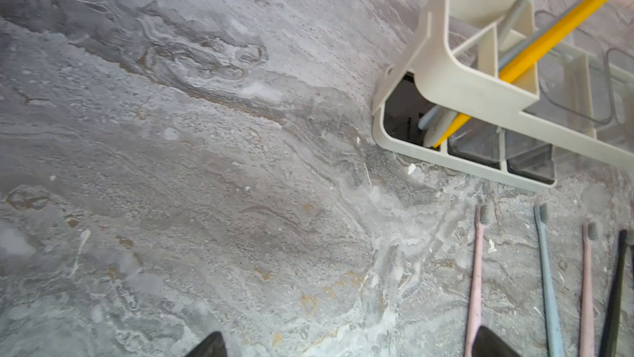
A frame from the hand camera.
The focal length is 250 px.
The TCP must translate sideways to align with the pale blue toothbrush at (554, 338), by 216 mm to the right.
